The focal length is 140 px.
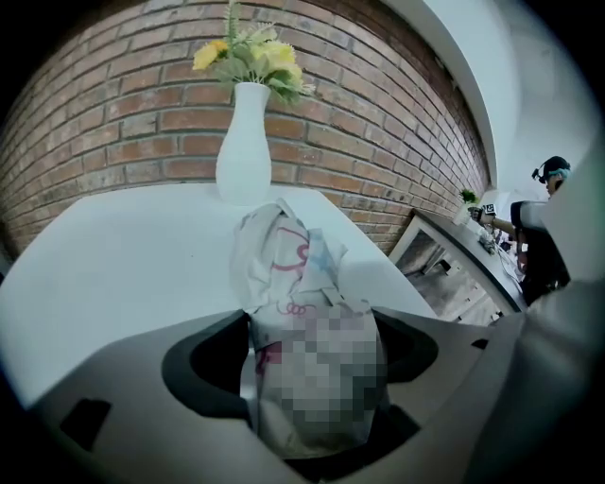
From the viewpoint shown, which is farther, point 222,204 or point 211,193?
point 211,193

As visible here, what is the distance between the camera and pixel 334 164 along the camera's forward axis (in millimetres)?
391

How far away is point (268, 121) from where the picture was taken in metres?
0.273

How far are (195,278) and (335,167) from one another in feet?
1.411

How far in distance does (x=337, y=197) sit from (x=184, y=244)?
17.38 inches

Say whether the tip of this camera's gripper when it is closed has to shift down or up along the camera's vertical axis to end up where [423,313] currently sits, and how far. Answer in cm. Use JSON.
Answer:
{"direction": "down", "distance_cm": 3.4}

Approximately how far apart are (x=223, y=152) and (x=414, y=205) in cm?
84.6

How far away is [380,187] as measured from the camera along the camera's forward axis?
19.52 inches

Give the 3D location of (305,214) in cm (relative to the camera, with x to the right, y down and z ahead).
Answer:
(0.5, -5.3, 27.3)

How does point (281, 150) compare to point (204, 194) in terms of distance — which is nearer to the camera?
point (204, 194)

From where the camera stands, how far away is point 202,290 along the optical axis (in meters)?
0.113

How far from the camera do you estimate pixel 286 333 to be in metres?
0.070

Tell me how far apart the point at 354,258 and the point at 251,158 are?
227 millimetres

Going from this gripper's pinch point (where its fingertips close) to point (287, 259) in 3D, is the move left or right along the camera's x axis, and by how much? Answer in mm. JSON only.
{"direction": "left", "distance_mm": 18}

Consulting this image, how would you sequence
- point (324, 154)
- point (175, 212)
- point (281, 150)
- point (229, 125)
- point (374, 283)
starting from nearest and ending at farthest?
point (374, 283) < point (175, 212) < point (229, 125) < point (281, 150) < point (324, 154)

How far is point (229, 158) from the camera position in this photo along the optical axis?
0.196m

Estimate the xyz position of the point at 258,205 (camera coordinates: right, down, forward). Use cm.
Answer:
(-8.5, -6.7, 25.9)

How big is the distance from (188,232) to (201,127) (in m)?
0.263

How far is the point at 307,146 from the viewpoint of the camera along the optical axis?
33.6cm

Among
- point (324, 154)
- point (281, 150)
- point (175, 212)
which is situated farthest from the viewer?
point (324, 154)

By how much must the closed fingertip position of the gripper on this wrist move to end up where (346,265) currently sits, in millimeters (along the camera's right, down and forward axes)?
(48, -22, 70)

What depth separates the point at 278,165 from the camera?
347 mm

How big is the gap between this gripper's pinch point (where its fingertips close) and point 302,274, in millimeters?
41

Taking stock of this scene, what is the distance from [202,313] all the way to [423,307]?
23.9cm

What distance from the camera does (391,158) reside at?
0.429 metres

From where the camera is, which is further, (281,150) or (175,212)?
(281,150)

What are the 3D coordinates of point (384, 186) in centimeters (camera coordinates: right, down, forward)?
(31.8, -21.5, 49.8)
